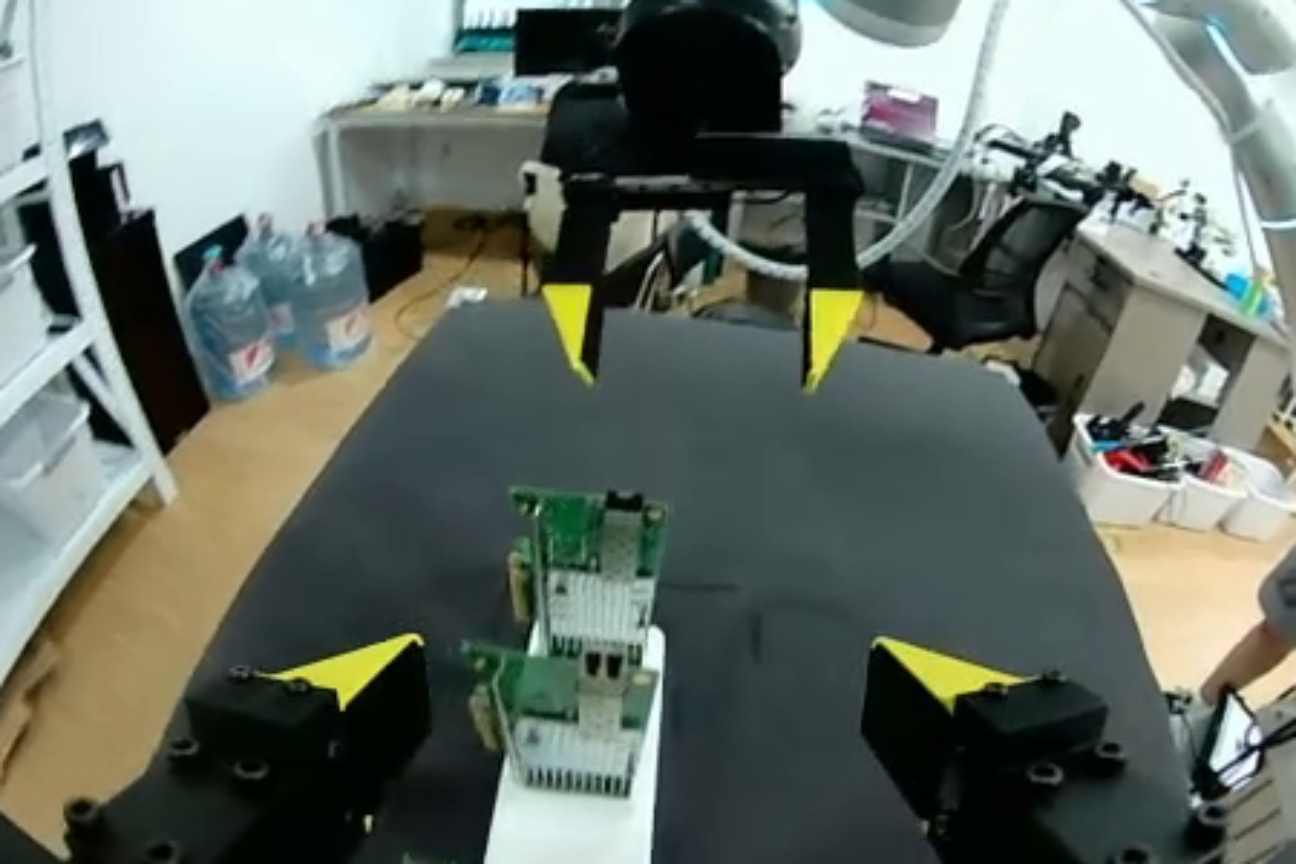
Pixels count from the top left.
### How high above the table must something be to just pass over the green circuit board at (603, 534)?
It reaches 152 mm.

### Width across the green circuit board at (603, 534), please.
Somewhere near 55 mm.

